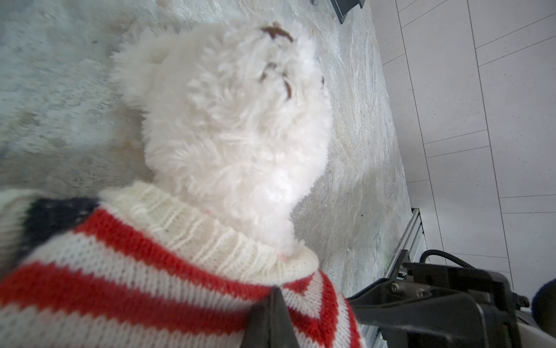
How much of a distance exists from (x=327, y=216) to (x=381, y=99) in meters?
0.38

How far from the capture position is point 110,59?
0.12 meters

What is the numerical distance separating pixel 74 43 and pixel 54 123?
45 millimetres

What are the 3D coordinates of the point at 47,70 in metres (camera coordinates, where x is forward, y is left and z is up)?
(0.100, 0.114, 0.056)

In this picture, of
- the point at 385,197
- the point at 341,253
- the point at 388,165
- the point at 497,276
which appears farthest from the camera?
the point at 388,165

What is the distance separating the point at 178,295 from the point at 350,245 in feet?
0.92

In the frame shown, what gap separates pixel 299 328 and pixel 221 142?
0.264 ft

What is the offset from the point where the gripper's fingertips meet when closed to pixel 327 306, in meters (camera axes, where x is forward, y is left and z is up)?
(0.001, -0.030, -0.004)

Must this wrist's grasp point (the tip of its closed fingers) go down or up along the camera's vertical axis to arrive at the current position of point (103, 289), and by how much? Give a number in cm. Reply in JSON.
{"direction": "up", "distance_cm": 2.1}

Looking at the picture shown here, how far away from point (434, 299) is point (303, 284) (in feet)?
0.27

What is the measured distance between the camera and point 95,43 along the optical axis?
0.12 m

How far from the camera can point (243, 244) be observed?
0.256ft

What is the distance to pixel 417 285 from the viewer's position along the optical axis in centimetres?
13.3

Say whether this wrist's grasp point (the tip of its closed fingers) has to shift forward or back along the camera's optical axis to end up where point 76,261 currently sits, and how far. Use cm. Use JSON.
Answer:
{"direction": "back", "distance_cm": 3.6}

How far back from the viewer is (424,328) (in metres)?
0.11

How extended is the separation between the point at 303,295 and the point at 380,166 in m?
0.41

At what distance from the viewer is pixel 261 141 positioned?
0.268 ft

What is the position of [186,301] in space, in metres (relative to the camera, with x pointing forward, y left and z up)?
(0.067, 0.028, -0.037)

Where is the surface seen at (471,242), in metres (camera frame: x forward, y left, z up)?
(0.540, -0.567, -0.146)

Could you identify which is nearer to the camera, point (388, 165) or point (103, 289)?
point (103, 289)

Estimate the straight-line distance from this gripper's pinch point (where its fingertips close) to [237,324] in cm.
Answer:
2.3

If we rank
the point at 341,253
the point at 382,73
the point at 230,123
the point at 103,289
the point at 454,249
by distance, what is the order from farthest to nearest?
the point at 454,249, the point at 382,73, the point at 341,253, the point at 230,123, the point at 103,289

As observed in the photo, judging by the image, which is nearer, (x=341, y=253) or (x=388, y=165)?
(x=341, y=253)

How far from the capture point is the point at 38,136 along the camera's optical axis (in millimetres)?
95

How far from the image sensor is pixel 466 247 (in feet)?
1.81

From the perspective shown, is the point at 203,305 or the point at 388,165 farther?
the point at 388,165

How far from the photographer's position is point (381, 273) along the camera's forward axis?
36.3 cm
